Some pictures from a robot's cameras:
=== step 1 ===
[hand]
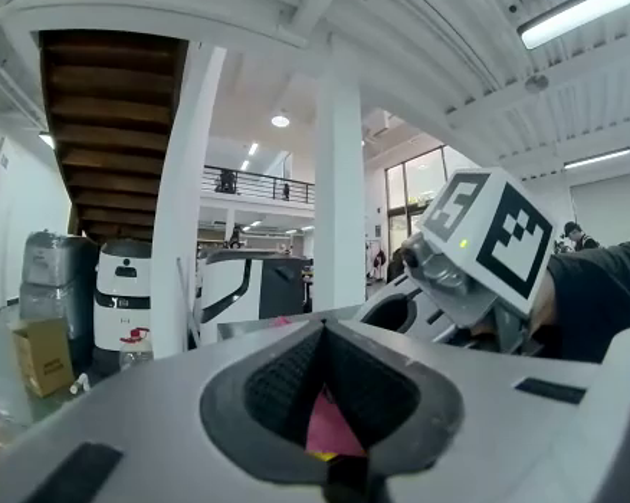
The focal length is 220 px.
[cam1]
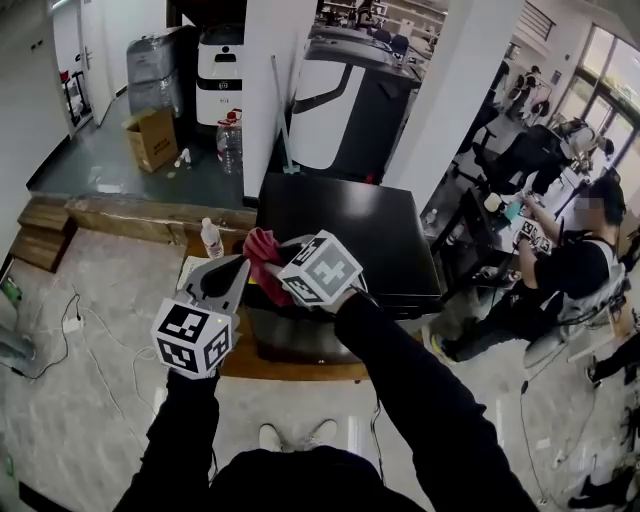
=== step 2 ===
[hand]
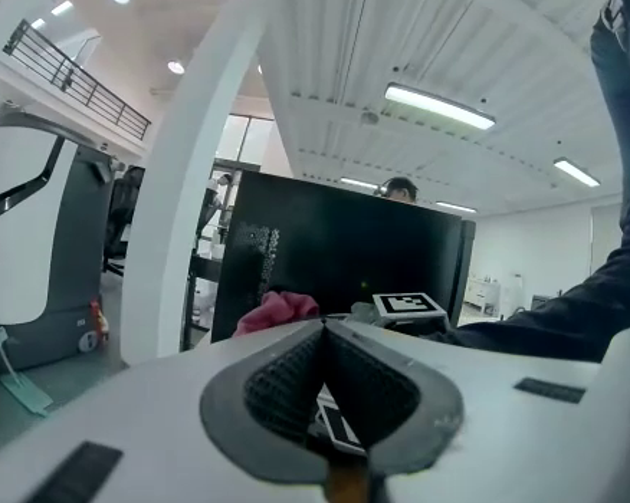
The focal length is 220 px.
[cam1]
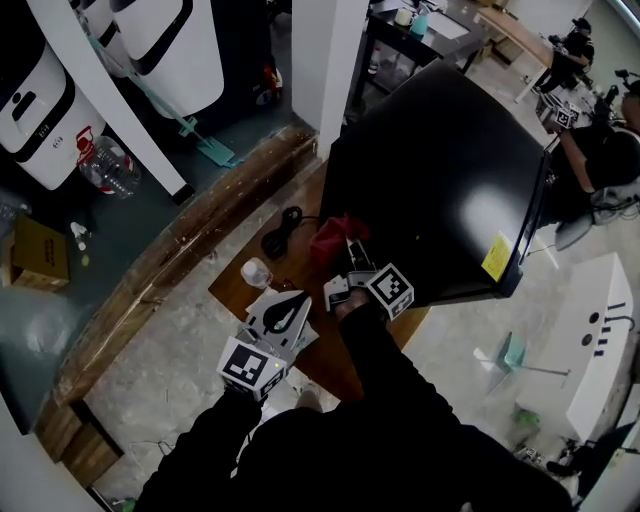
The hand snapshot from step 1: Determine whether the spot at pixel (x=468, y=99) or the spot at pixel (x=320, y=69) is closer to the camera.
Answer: spot at pixel (x=320, y=69)
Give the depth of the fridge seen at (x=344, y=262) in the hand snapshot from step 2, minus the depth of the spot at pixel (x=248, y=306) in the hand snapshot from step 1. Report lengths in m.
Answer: -1.11
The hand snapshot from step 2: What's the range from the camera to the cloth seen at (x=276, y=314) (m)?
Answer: 0.28
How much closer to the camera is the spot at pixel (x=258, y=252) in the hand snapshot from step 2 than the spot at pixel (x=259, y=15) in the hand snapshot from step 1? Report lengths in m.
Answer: 0.58
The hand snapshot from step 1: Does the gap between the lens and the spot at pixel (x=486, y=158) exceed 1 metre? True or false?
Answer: True.
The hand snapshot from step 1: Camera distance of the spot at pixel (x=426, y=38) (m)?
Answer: 1.06
